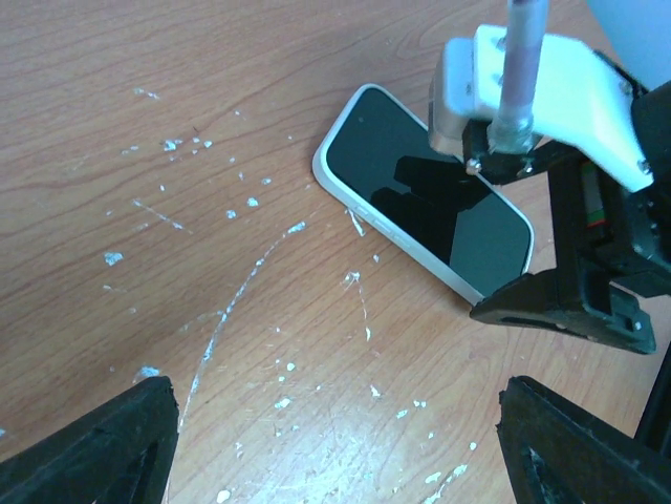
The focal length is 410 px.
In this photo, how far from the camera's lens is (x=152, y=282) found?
16.3 cm

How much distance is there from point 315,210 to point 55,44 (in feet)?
0.43

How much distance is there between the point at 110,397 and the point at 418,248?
0.16 metres

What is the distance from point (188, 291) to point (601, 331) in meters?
0.17

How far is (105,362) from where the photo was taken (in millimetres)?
149

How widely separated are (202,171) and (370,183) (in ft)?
0.28

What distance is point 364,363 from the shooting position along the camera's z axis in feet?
0.66

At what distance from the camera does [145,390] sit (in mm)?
83

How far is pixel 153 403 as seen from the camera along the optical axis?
0.09m

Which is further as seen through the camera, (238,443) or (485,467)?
(485,467)

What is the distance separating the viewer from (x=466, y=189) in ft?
0.82

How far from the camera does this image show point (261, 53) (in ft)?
0.71

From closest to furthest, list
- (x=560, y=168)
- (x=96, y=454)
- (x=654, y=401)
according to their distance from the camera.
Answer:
(x=96, y=454), (x=560, y=168), (x=654, y=401)

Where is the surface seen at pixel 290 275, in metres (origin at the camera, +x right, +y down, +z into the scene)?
(-0.019, 0.010, 0.193)

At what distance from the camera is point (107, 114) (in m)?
0.17

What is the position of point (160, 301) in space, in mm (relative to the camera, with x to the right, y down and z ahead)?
(-68, 19, 163)

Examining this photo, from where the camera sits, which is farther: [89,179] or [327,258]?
[327,258]

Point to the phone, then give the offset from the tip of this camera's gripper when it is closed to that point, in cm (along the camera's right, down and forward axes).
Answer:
[425,201], offset (5.1, -6.4, 13.7)
